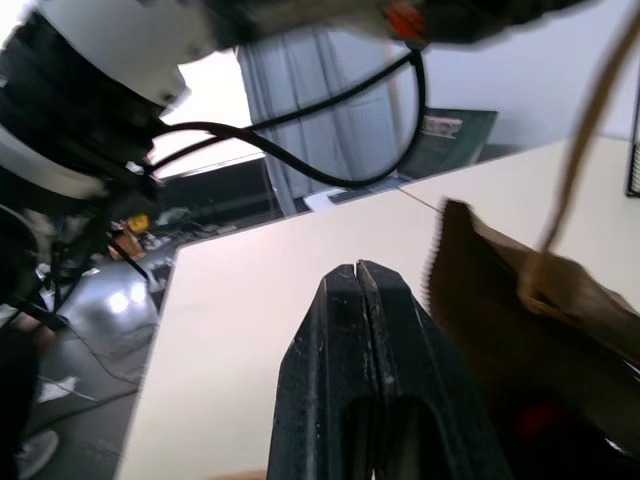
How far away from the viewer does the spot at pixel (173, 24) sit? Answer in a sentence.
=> The spot at pixel (173, 24) sits 0.14 metres from the camera.
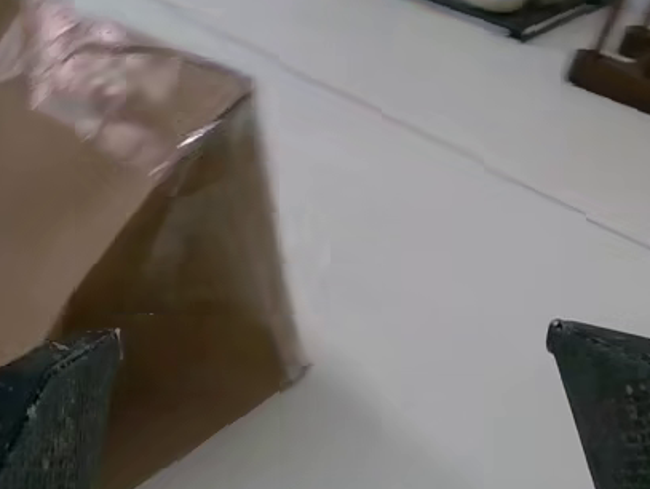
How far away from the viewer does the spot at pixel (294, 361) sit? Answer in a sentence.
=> The spot at pixel (294, 361) sits 0.21 metres from the camera.
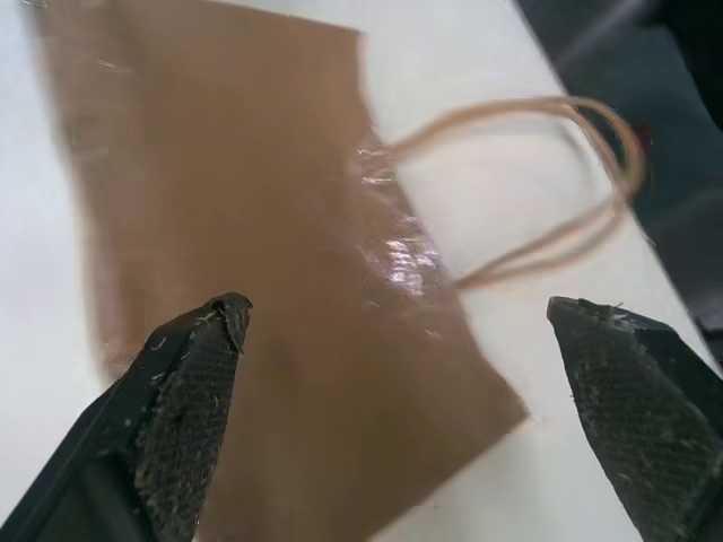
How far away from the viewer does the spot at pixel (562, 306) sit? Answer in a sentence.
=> The spot at pixel (562, 306) sits 0.10 metres from the camera.
